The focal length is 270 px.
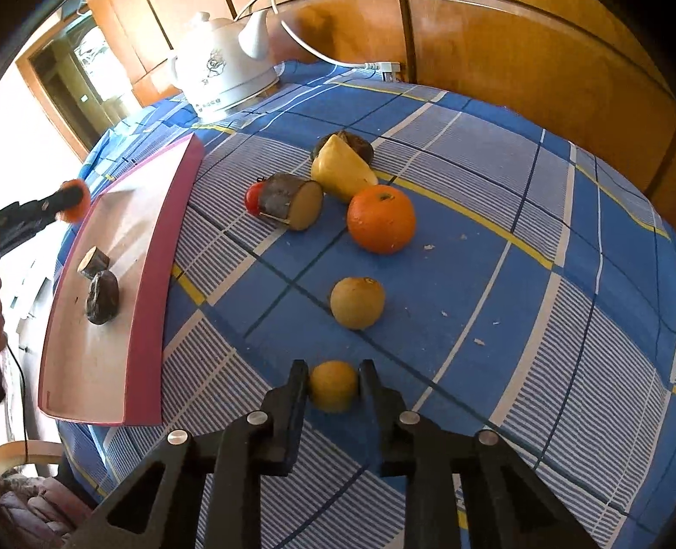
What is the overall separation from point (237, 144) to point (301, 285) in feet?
0.669

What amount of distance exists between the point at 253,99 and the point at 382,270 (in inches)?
13.64

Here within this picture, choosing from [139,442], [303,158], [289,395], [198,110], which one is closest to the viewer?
[289,395]

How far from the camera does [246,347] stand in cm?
13.6

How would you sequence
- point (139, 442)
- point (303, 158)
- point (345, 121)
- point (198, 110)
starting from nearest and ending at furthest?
1. point (139, 442)
2. point (303, 158)
3. point (345, 121)
4. point (198, 110)

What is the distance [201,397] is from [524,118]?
1.332 ft

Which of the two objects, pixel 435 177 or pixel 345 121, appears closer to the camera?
pixel 435 177

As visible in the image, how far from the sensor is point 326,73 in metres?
0.357

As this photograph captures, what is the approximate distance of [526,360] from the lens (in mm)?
108

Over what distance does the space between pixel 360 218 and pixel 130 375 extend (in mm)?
152

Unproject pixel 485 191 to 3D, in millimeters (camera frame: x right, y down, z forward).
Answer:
(109, -63, 167)

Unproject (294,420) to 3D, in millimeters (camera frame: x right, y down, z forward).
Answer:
(-14, 48, 77)

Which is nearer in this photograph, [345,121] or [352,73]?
[345,121]

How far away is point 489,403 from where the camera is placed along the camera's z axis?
10.3 centimetres

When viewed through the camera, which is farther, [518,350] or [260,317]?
[260,317]

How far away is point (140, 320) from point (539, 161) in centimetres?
34.0

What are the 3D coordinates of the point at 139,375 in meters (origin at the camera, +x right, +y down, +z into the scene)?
(-0.111, 0.054, 0.109)

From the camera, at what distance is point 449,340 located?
0.123 meters

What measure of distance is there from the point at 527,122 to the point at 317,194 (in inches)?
10.67

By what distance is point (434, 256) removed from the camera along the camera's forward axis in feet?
0.489

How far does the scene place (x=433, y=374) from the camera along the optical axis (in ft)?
0.380

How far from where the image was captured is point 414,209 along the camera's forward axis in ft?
0.552

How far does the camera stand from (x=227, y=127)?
0.949ft
